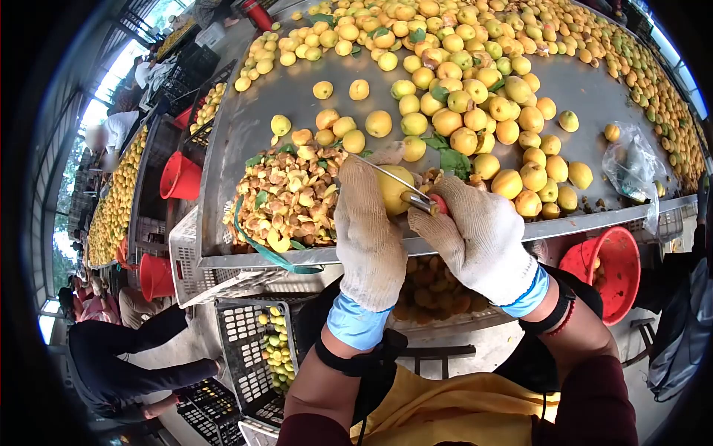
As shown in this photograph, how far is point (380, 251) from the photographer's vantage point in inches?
7.11

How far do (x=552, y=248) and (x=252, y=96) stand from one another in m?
1.166

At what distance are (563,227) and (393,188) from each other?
0.299 metres

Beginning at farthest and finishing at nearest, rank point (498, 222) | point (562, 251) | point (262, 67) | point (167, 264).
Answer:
point (167, 264) > point (562, 251) > point (262, 67) > point (498, 222)

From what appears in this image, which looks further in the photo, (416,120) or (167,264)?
(167,264)

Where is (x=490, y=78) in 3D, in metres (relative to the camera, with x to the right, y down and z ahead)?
(0.217, -0.286, 0.329)

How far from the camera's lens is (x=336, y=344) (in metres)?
0.219

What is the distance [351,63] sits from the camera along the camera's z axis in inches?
20.30

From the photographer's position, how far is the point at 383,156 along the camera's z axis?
8.28 inches

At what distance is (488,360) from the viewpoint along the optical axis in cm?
66.4

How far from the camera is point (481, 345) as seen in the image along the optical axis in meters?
0.687

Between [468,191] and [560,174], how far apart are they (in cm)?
29.8

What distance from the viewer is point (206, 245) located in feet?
1.520

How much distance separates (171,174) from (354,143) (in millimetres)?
1403

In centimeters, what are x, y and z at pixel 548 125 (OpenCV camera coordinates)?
(38.4, -22.9, 36.5)

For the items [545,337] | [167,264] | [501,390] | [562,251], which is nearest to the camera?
[545,337]

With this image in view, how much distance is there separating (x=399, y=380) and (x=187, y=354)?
1.759 meters

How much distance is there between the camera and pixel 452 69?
347 millimetres

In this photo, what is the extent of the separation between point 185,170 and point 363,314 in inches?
60.87

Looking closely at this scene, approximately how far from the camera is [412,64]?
1.331 ft

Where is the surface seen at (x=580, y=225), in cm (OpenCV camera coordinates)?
(33.9, -0.5, 26.9)

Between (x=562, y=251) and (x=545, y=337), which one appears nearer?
(x=545, y=337)
